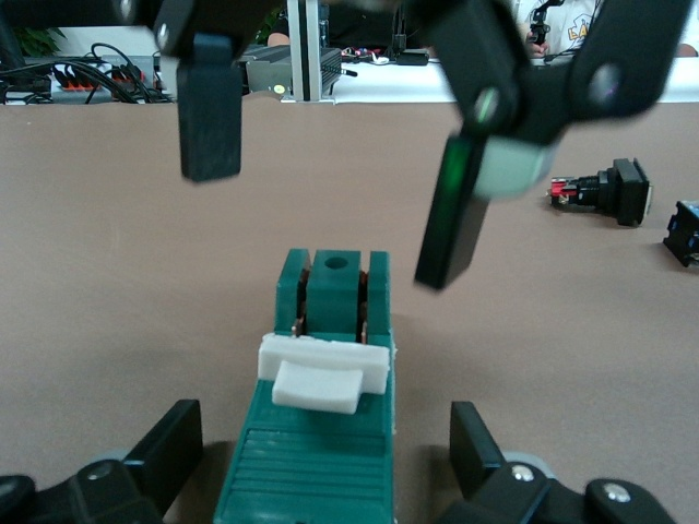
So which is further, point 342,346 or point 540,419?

point 540,419

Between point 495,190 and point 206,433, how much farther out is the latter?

4.2 cm

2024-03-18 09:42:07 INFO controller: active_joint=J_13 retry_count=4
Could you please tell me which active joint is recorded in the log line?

J_13

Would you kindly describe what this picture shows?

Black robotic gripper fingers surround a green device with a white piece across it on a brownish tabletop, with two small black components to the right and cables and equipment in the background.

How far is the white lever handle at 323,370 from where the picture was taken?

12.1 cm

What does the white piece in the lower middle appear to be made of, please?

Plastic

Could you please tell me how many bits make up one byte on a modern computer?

Eight bits

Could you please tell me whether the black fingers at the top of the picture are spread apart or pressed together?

The black fingers at the top are spread apart.

